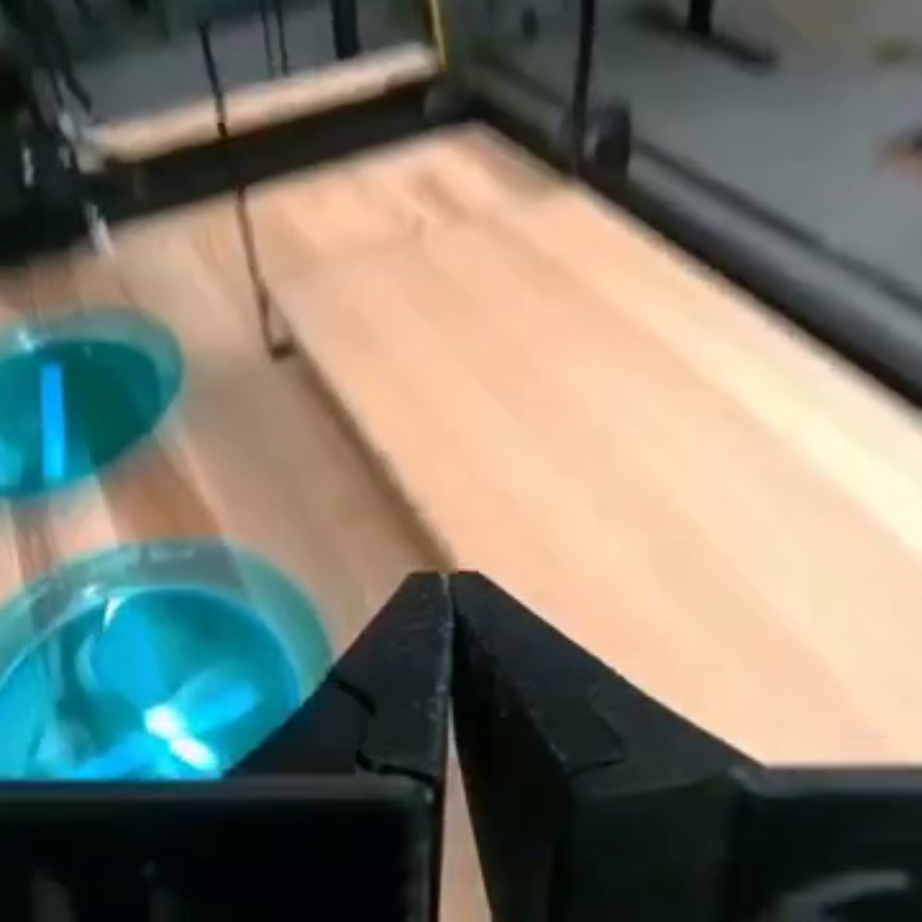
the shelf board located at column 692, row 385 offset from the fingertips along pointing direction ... 0.26 m
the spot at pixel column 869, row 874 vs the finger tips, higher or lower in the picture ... lower
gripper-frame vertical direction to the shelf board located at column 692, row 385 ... down
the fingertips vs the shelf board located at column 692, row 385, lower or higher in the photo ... lower
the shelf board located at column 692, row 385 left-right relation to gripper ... right
